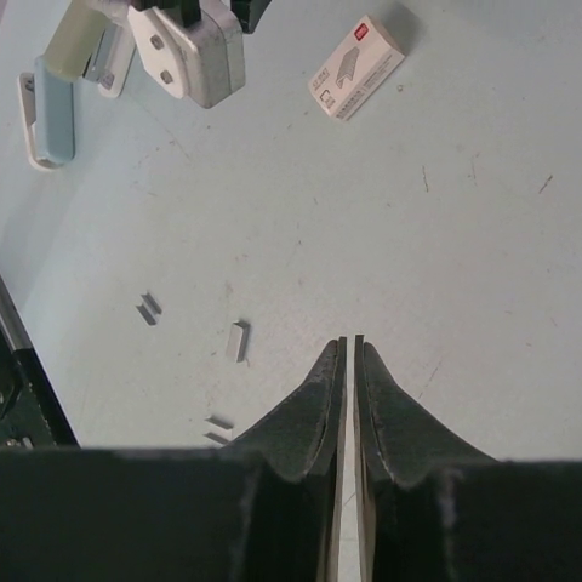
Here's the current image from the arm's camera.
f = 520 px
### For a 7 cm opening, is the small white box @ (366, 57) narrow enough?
yes

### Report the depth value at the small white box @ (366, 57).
about 29.5 cm

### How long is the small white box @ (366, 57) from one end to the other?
about 5.6 cm

